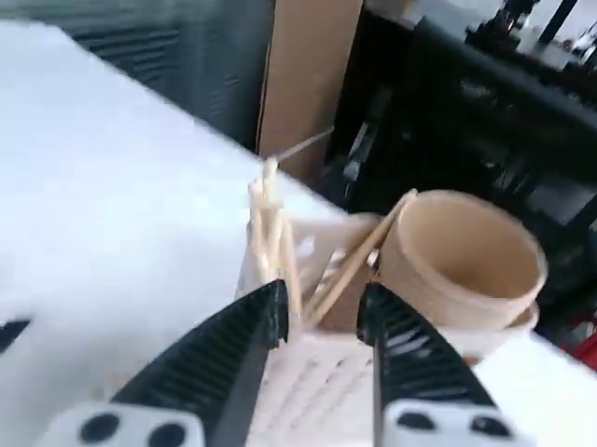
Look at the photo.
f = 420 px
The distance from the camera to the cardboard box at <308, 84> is 124 cm.
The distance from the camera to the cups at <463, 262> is 24 cm.
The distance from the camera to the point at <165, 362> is 9 cm.
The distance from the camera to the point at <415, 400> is 8 cm.
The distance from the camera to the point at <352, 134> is 183 cm.
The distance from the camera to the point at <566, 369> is 41 cm.
